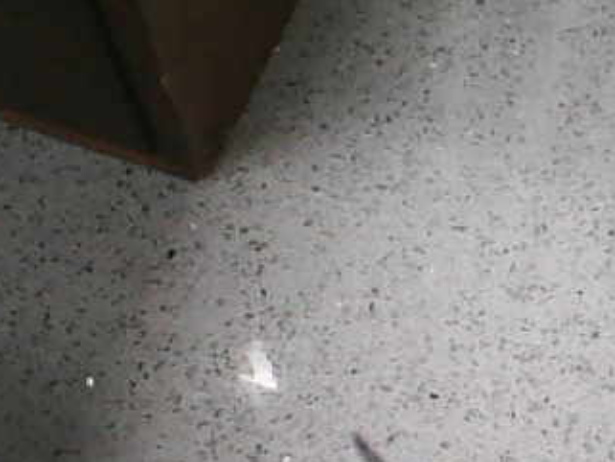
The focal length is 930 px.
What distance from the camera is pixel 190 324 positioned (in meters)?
0.282

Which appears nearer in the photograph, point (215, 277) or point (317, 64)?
point (215, 277)

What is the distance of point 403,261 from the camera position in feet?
0.934

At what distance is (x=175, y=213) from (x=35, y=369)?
6.1 cm

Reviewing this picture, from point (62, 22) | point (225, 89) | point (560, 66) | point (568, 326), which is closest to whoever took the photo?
point (62, 22)

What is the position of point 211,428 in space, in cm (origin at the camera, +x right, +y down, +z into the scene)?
(-2.7, 5.6, 26.7)

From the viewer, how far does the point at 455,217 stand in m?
0.290

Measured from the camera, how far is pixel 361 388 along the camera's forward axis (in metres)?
0.268

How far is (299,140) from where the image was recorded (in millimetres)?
307

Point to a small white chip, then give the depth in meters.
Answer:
[257, 367], 0.274 meters

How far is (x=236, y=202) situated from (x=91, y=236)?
45 millimetres

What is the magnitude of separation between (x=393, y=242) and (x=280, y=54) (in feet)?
0.262

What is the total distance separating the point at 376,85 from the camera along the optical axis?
12.41 inches

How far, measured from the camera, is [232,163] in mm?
305

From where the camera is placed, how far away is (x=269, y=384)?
0.271 metres

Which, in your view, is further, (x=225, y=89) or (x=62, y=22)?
(x=225, y=89)

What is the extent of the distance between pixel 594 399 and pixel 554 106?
0.331 feet

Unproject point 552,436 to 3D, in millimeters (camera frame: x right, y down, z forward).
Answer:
(69, 58, 256)
